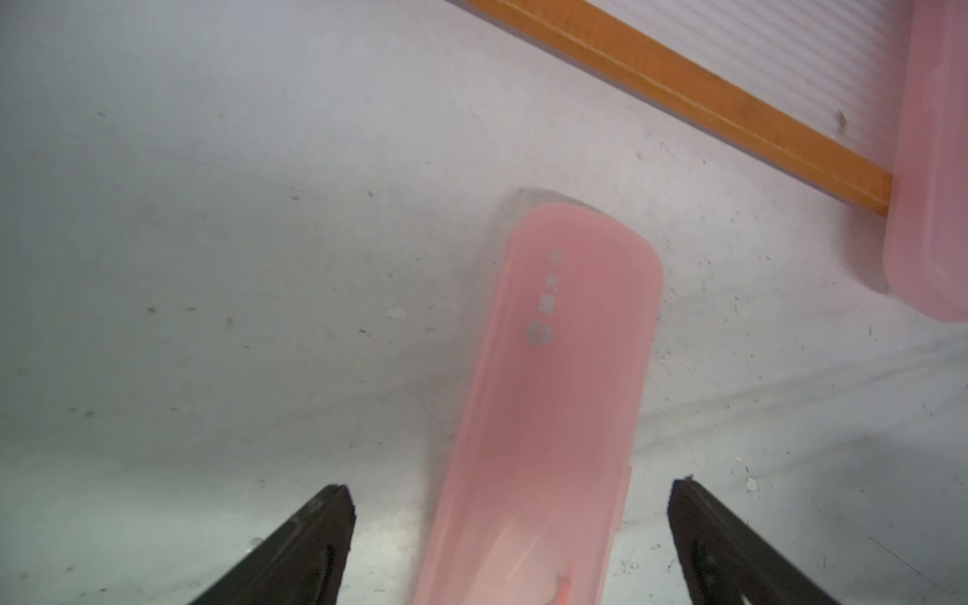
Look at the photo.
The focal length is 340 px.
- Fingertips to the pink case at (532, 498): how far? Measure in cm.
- 6.3 centimeters
